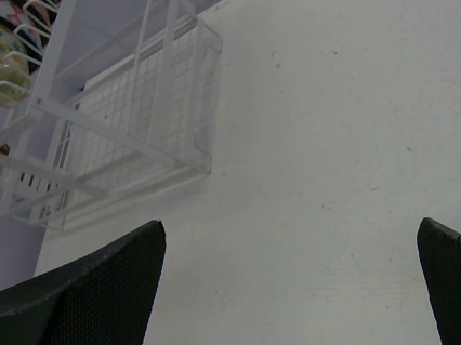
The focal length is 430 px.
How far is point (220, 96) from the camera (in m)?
0.647
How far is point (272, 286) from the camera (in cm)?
46.4
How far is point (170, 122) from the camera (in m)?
0.702
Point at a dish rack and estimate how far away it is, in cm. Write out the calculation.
Location: (133, 153)
Edge pixels: (29, 60), (212, 137)
Span in the image = √((212 - 29)² + (137 - 60)²) = 199 px
Physical span ≈ 25.7 cm
Distance from the camera = focal length · physical span / span in the image = 430 · 25.7 / 199 = 55.5 cm
